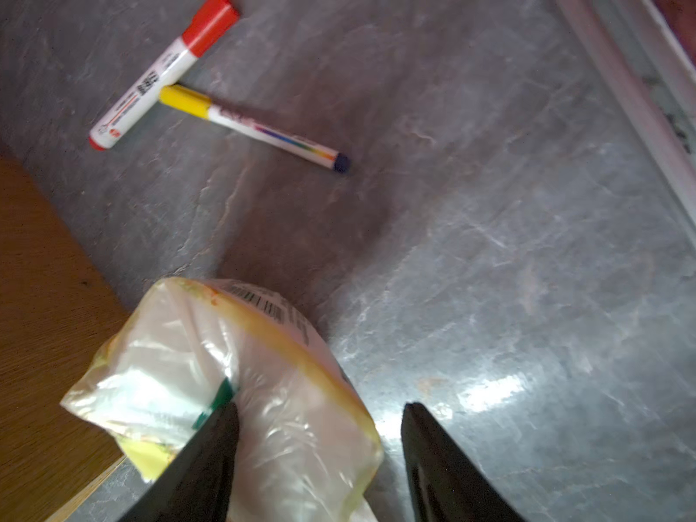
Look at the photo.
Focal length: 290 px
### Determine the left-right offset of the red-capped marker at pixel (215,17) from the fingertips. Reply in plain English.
6.4 cm left, approximately.

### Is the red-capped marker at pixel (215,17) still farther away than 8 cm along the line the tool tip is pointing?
yes

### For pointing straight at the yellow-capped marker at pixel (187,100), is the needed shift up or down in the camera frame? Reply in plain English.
Go up to aim at the yellow-capped marker at pixel (187,100).

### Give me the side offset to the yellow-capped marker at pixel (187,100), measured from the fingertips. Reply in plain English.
Something like 8.9 cm left.

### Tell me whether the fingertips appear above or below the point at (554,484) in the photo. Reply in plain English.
The fingertips appear above the point at (554,484) in the photo.

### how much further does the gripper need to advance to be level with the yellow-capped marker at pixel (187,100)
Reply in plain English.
Approximately 15.7 cm.

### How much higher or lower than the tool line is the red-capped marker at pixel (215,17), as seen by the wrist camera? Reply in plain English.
Just 13.0 cm up.

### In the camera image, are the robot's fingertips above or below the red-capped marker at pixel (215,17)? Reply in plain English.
In the camera image, the robot's fingertips are below the red-capped marker at pixel (215,17).

